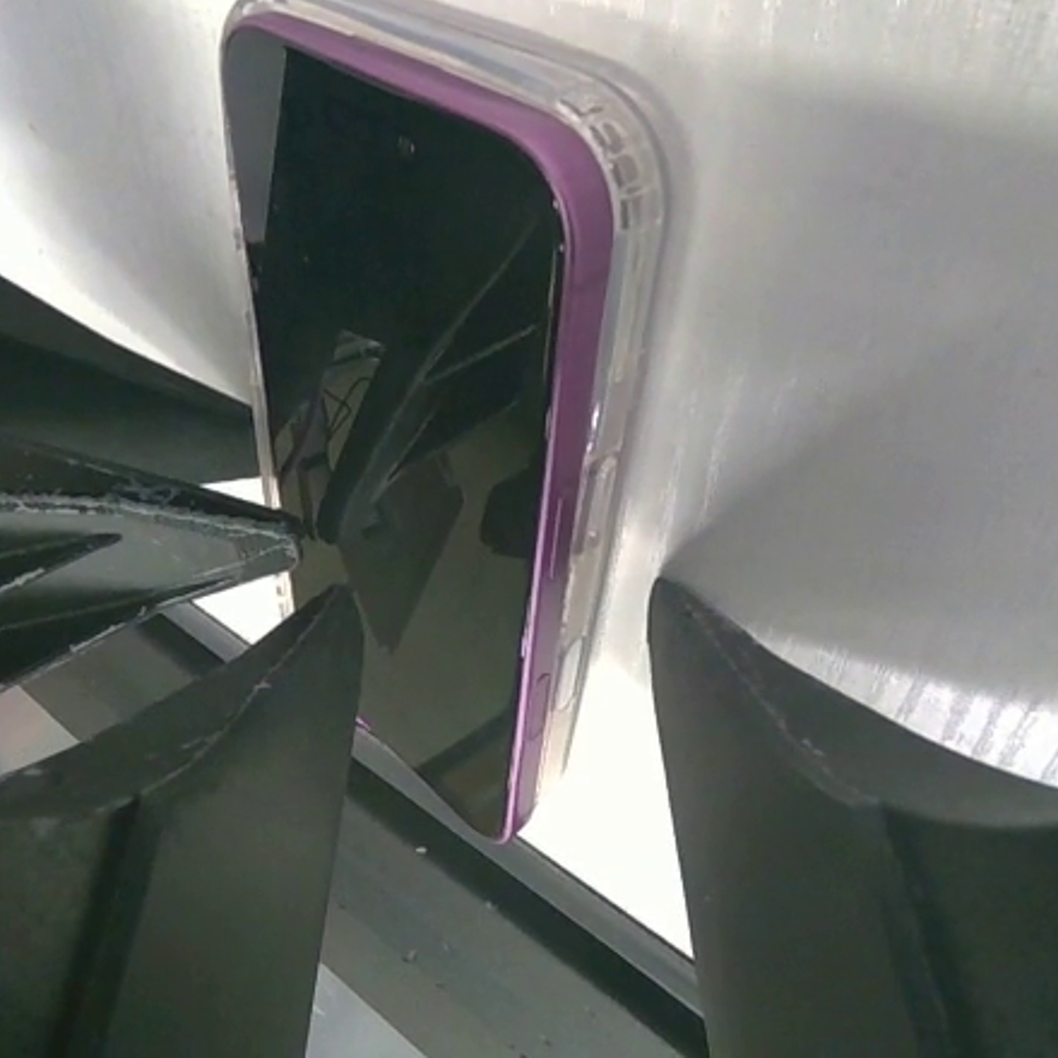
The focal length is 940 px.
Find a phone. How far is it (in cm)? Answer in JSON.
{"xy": [441, 222], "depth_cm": 11.8}
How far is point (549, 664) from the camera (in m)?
0.157
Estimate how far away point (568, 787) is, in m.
0.197
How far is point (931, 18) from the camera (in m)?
0.090
